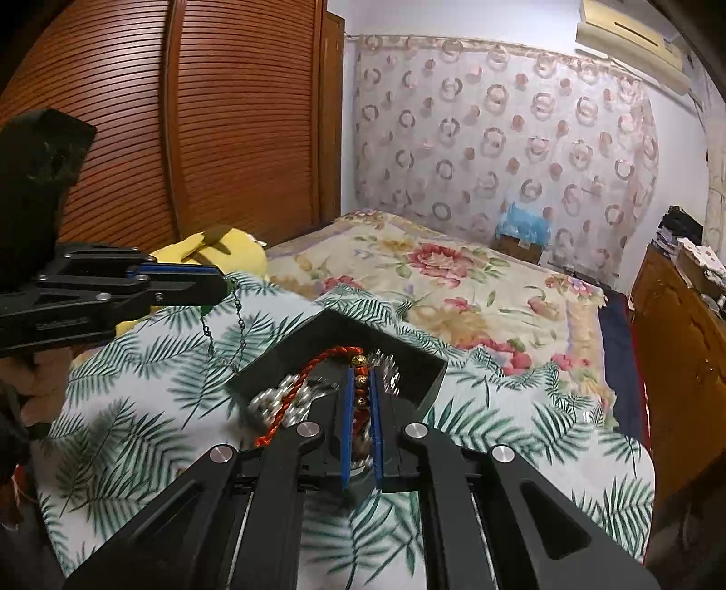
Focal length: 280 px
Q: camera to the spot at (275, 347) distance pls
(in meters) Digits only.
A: 0.226
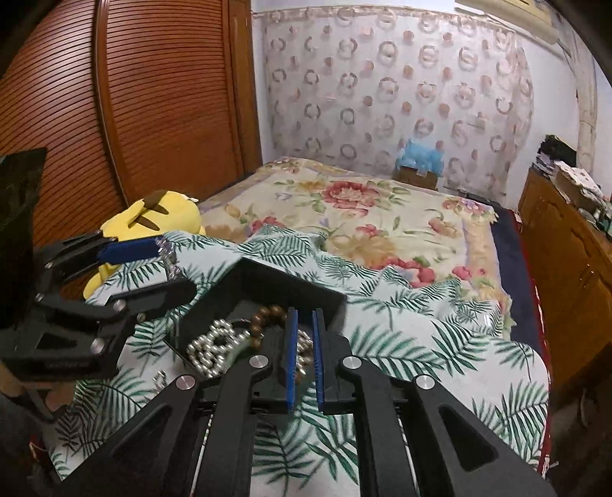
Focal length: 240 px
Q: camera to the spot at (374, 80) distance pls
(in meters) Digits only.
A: 1.382
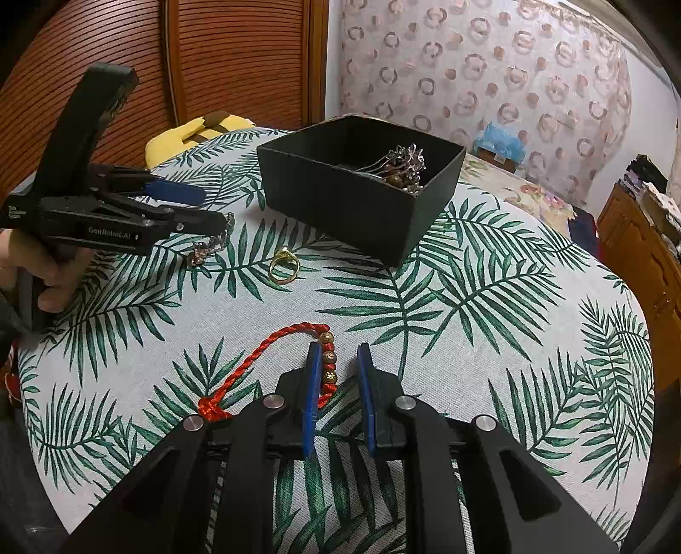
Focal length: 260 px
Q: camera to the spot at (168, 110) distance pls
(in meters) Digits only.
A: 0.599
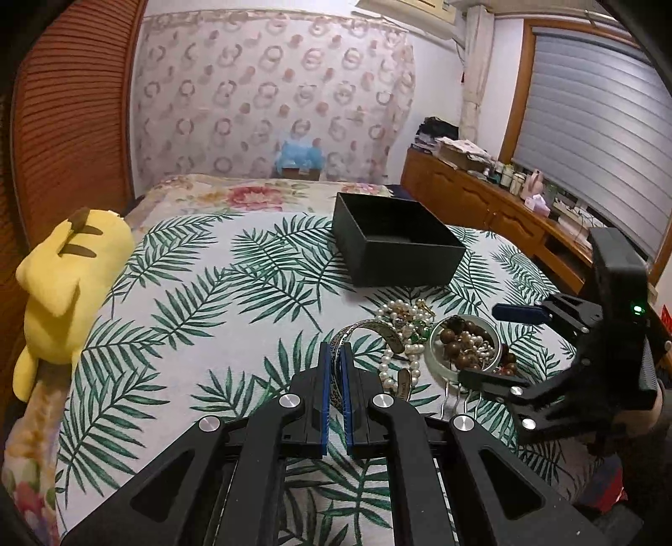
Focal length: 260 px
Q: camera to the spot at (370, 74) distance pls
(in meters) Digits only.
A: 1.561
